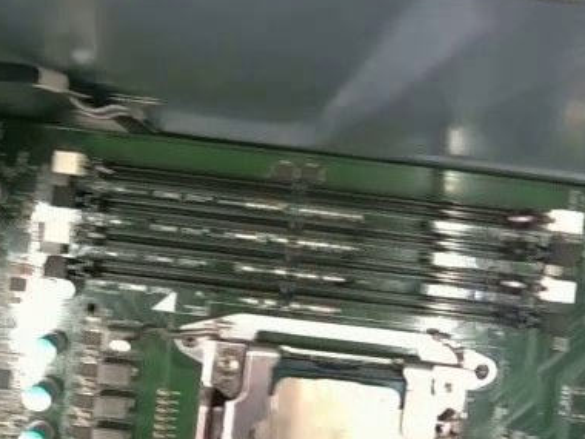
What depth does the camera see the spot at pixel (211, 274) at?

19.4 cm.

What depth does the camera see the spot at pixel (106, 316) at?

19.0 cm.

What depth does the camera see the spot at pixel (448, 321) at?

20.4 cm.

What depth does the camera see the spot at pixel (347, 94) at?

13.3 cm.

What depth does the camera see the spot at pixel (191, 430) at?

19.3 cm.

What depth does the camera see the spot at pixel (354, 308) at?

20.0 cm.

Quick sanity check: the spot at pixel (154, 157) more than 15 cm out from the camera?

Yes.

